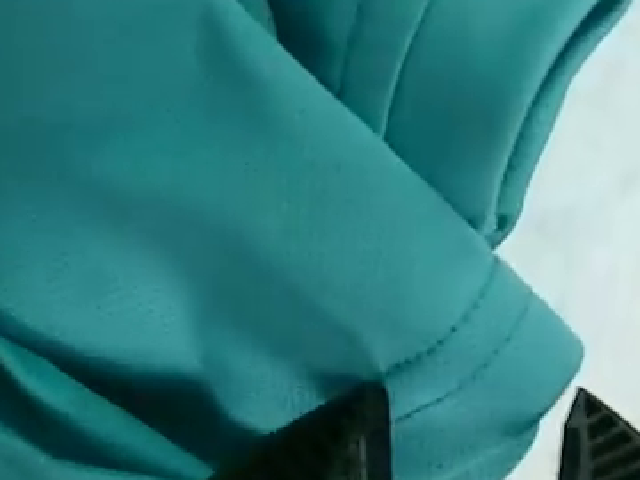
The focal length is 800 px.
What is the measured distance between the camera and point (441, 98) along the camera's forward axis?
123 millimetres

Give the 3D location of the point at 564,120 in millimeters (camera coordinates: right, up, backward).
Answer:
(42, 21, -138)

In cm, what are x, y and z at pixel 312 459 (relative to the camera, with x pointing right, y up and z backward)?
(-0.1, -3.1, -11.2)

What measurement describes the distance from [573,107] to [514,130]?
0.075 feet

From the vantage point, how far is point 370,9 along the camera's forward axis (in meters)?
0.123

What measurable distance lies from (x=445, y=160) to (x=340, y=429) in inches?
1.76

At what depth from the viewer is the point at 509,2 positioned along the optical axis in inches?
4.55

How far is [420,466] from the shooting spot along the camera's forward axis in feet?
0.438

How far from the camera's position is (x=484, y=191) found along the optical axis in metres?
0.124

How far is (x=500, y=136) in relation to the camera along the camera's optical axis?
12.1 centimetres

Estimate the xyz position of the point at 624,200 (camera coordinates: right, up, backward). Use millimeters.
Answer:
(55, 8, -141)

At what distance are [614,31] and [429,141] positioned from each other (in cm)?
3.7

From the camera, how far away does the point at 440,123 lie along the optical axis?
0.125m

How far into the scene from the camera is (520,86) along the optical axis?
117 millimetres

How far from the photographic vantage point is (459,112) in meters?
0.123
